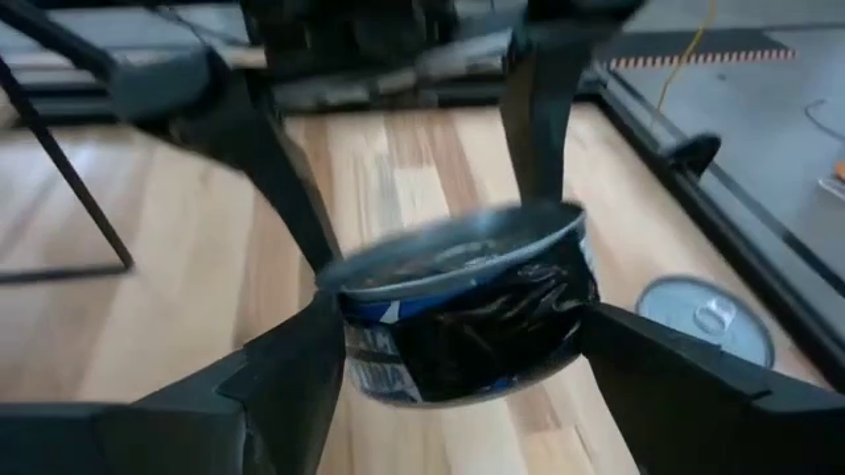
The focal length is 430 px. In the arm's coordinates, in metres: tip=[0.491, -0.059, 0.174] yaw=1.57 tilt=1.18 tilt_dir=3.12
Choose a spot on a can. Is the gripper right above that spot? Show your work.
Can: pixel (462, 294)
Going straight down, the gripper lands at: (470, 312)
Error right in the picture ≈ -0.004 m
Error up in the picture ≈ -0.005 m (as if seen from straight overhead; perspective puts the point's pixel above the landing spot)
Picture right, in the arm's axes = (cos(yaw), sin(yaw)) = (cos(1.57), sin(1.57)) = (0.001, 1.000)
Picture up, in the arm's axes = (-sin(yaw), cos(yaw)) = (-1.000, 0.001)
Move = error right × picture right + error up × picture up = -0.004 × (0.001, 1.000) + (-0.005) × (-1.000, 0.001) = (0.005, -0.004) m
Target = tip + move = (0.491, -0.059) + (0.005, -0.004) = (0.496, -0.063) m
Distance to move = √(0.005² + (-0.004)²) = 0.006 m
Lined up (within 0.02 m)? 0.006 < 0.02, so yes
